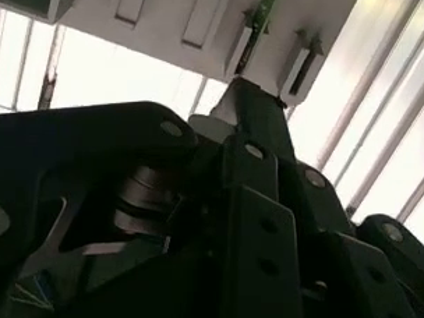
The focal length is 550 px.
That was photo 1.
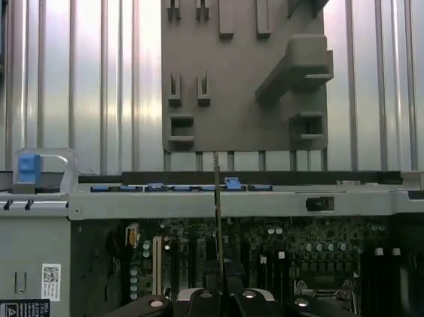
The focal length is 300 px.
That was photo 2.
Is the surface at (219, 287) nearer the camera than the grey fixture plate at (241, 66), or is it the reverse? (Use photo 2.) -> the surface at (219, 287)
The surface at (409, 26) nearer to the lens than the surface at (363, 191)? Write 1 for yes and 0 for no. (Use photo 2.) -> 0
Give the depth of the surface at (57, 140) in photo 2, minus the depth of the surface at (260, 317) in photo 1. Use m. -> 0.290m
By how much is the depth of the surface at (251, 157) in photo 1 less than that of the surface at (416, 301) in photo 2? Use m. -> 0.220m
